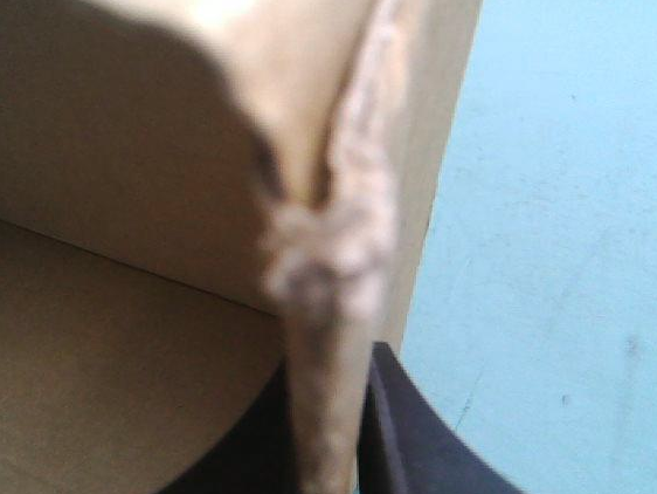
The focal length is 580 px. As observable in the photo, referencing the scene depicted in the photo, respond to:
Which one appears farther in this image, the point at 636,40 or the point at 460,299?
the point at 636,40

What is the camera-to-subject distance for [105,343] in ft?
0.745

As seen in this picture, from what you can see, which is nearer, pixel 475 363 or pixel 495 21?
pixel 475 363

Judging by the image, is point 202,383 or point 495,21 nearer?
point 202,383

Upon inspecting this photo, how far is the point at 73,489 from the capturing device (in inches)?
7.89

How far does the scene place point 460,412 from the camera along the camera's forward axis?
219mm

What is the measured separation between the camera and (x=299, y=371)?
103 millimetres

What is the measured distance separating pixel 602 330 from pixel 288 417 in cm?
19.0

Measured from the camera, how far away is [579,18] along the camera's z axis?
0.352 metres

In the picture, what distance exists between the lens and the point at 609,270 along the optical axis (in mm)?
253

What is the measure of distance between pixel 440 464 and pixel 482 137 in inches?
9.67

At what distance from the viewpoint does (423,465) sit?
0.249 feet

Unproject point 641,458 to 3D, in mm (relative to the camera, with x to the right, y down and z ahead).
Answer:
(112, 75, 210)

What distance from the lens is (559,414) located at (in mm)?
218

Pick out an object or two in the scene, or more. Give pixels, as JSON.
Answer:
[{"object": "box", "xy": [324, 246]}]

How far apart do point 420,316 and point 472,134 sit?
0.112 metres

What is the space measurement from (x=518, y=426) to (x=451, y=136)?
148mm

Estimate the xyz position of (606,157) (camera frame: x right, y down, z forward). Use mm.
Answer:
(139, -45, 289)
